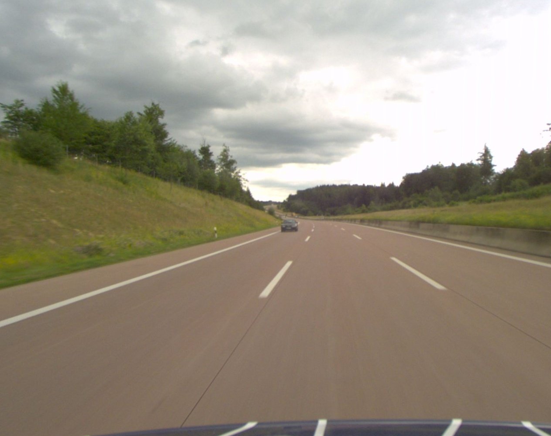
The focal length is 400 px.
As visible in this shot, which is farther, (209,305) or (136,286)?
(136,286)

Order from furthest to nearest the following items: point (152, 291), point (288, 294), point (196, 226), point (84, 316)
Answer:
point (196, 226), point (152, 291), point (288, 294), point (84, 316)

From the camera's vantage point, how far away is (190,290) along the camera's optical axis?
974cm

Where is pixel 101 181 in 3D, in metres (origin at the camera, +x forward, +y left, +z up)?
(39.57, 15.90, 3.36)

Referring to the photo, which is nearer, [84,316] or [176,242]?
[84,316]

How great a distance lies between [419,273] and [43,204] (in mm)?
23170

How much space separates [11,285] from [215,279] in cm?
545

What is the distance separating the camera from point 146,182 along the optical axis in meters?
55.2

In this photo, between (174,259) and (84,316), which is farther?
(174,259)

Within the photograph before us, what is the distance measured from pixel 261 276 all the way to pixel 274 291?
98.2 inches

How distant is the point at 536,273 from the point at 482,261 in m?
2.78

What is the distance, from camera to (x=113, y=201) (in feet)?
118

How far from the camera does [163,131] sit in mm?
80713

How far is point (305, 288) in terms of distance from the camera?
29.6 feet

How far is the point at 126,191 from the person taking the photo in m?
42.3

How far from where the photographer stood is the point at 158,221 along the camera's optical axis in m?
36.6

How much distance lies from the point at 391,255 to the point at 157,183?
164 feet

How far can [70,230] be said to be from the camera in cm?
2319

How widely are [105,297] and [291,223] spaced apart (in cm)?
3439

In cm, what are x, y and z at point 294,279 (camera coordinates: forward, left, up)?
(1053, -58, -162)

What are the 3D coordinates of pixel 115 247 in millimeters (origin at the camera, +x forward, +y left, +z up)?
(21589, 7987, -1536)

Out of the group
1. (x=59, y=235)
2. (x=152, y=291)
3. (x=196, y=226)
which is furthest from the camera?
(x=196, y=226)

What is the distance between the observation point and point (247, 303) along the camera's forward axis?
7.86 m
